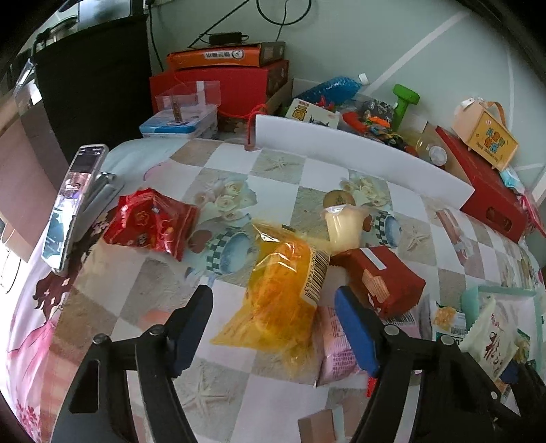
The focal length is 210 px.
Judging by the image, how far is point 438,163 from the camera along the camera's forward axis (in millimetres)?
306

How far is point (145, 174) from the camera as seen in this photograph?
0.245 metres

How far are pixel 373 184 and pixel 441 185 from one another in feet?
0.500

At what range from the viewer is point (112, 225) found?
0.139m

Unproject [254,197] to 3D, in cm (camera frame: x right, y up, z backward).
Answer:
(-1.9, 4.1, -22.6)

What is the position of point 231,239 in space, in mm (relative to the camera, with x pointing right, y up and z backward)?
(-38, -4, -194)

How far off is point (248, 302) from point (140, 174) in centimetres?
24.1

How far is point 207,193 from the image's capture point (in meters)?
0.225

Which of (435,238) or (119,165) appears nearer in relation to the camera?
(435,238)

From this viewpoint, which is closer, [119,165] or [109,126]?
[119,165]

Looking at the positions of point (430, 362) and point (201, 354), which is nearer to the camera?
point (430, 362)

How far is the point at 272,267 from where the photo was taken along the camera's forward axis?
13.6 centimetres

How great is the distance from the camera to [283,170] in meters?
0.255

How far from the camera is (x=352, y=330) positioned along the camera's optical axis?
0.085 m

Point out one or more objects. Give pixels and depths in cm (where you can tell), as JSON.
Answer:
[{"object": "crinkled red packet", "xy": [150, 222], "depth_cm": 15.8}, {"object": "pale jelly cup", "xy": [343, 225], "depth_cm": 17.6}, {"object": "dark red packet", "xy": [379, 276], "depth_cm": 13.9}, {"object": "yellow see-through snack packet", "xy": [280, 290]}, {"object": "stand", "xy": [94, 203], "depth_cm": 20.4}, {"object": "white board", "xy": [358, 153], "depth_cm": 27.9}]

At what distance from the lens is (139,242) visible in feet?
0.520

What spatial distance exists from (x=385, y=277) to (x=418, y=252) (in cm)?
10.6

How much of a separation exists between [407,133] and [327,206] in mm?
470
